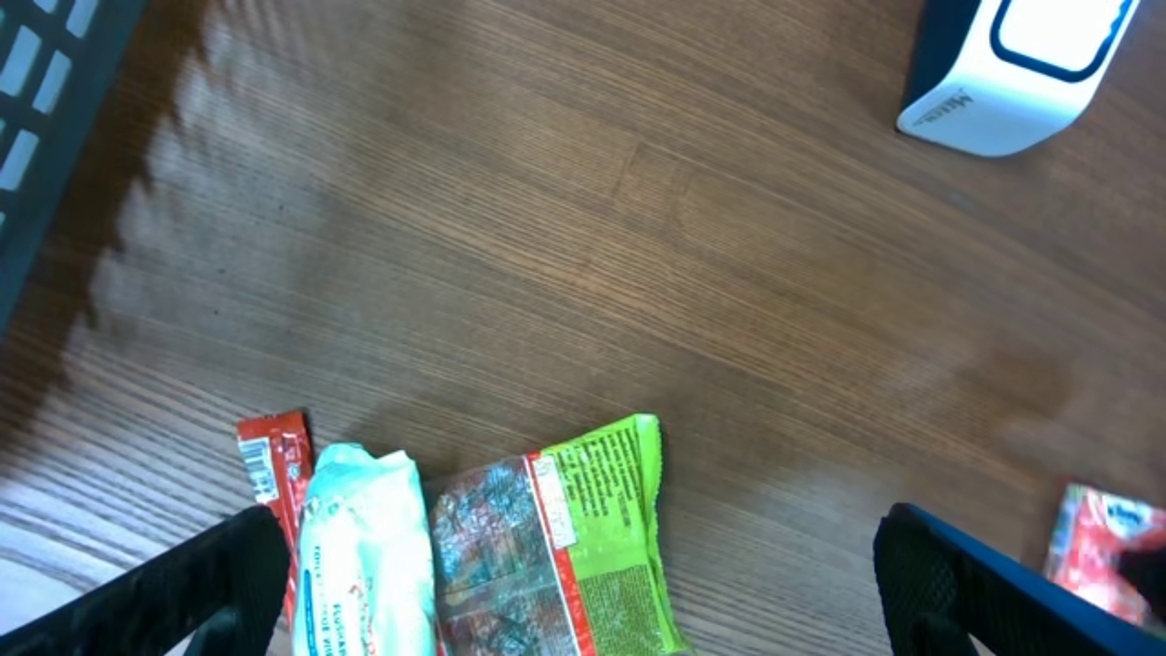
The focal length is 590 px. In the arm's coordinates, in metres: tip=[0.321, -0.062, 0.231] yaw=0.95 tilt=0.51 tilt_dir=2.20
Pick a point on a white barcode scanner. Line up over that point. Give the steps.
White barcode scanner: pixel (1013, 55)
Going straight down, the gripper lands at: (506, 400)
Error right in the image ≈ 0.269 m
Error up in the image ≈ 0.193 m
Image right, in the arm's axes = (cos(yaw), sin(yaw)) = (cos(0.95), sin(0.95)) = (0.582, 0.813)
Image up, in the arm's axes = (-sin(yaw), cos(yaw)) = (-0.813, 0.582)
Move = error right · image right + error up · image up = 0.269 · (0.582, 0.813) + 0.193 · (-0.813, 0.582) = (0.000, 0.331) m
New position = tip + move = (0.321, -0.062) + (0.000, 0.331) = (0.321, 0.269) m
Distance to move = √(0.000² + 0.331²) = 0.331 m
Lined up before moving (within 0.02 m)? 0.331 ≥ 0.02, so no
